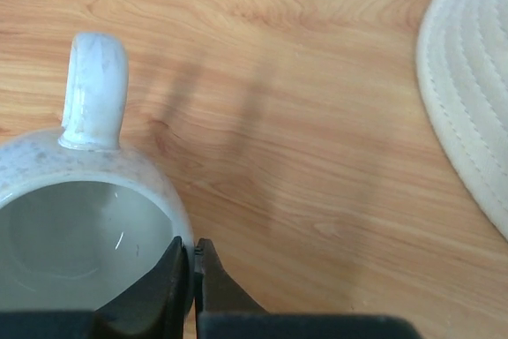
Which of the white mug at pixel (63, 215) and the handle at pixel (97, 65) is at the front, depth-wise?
The handle, by the look of it.

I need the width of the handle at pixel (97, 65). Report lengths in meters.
Looks like 0.02 m.

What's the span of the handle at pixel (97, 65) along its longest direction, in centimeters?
About 4 cm.

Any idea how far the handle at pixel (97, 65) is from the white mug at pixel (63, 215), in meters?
It comes to 0.08 m.

